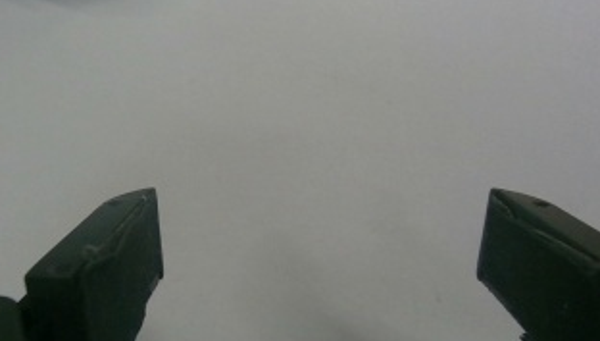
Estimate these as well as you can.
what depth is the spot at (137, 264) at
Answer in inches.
It's about 3.2 in away.
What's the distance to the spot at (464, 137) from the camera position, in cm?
It's about 19.8 cm away.
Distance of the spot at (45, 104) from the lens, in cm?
I'd say 17.5 cm.
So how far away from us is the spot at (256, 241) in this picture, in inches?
Close to 6.0 in.
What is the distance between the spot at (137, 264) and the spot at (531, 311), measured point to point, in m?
approx 0.077 m
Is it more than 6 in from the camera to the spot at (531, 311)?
no
